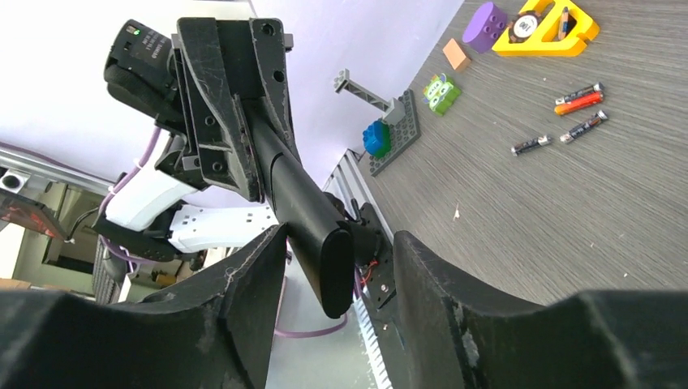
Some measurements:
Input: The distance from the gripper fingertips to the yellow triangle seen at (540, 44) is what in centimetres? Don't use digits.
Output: forty centimetres
